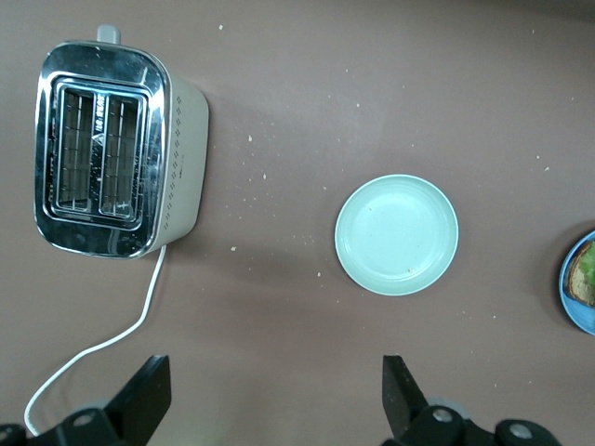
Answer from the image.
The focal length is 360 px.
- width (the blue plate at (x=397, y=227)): 19.7 cm
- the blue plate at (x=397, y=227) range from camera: 59.5 cm
